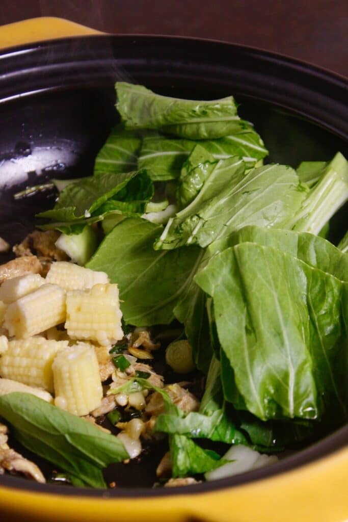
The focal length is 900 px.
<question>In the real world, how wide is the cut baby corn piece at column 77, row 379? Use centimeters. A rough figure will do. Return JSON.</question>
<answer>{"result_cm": 2}</answer>
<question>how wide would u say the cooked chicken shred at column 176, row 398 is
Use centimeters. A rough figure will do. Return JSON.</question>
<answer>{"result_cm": 1}</answer>
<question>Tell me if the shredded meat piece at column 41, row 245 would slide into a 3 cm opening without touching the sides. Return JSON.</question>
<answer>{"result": true}</answer>
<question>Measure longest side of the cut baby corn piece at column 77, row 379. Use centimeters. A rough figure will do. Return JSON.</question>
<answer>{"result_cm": 3}</answer>
